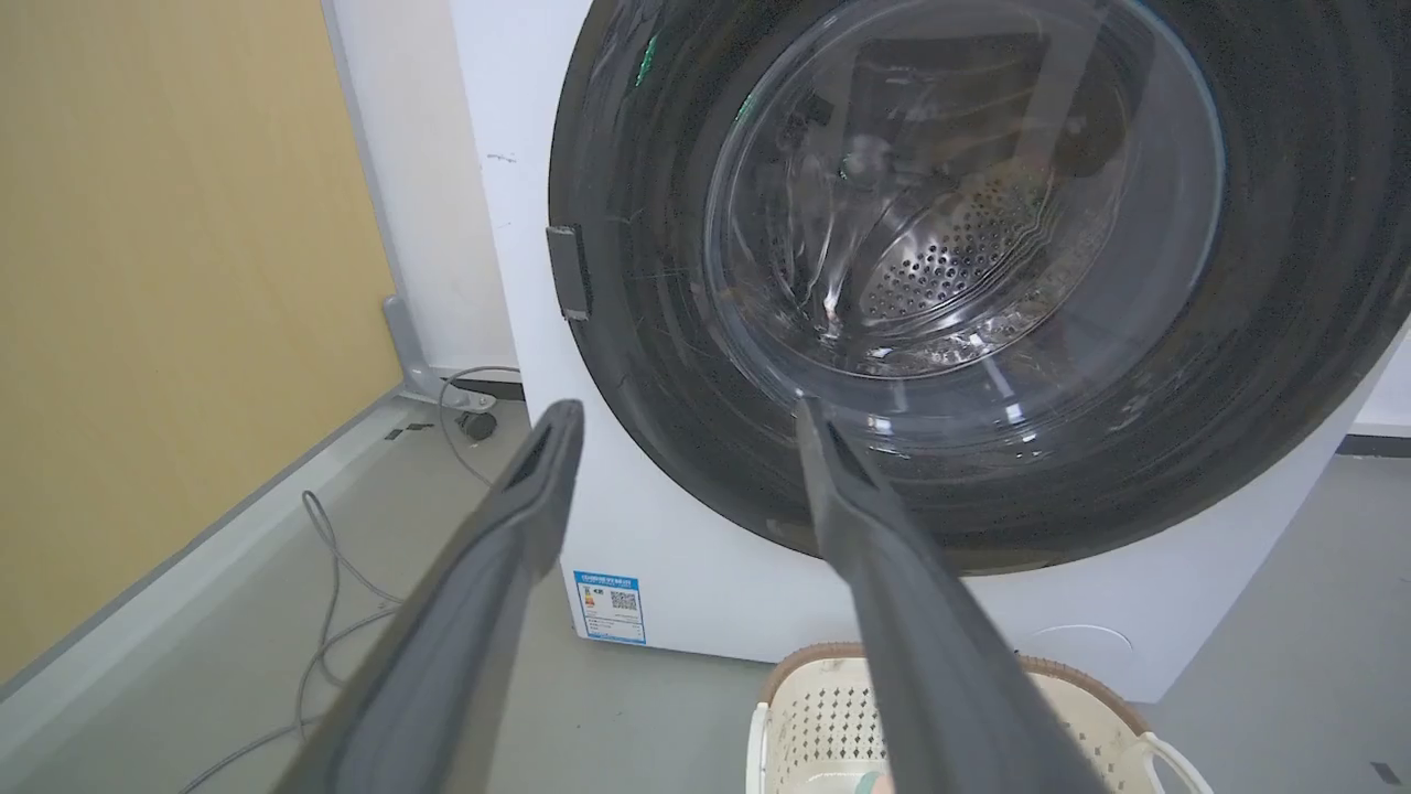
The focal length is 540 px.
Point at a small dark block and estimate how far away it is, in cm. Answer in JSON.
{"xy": [568, 271], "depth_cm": 34.5}
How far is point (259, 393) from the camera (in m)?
0.76
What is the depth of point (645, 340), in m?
0.37
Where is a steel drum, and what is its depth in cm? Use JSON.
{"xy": [960, 255], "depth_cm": 38.0}
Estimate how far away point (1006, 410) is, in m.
0.40
